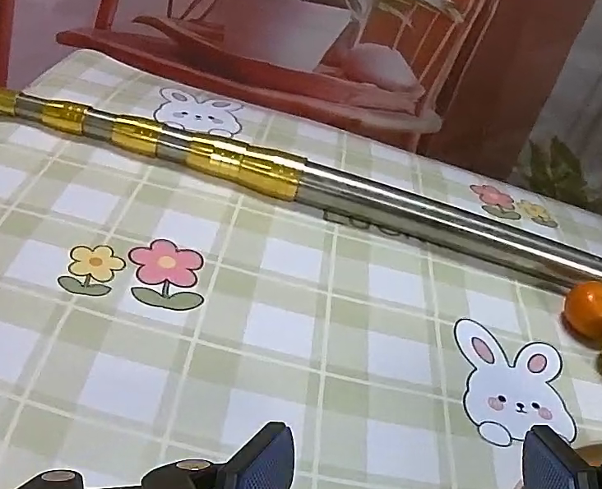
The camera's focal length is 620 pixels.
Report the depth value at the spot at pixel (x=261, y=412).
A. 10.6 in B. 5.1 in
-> A. 10.6 in
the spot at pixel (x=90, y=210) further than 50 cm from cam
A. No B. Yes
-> A. No
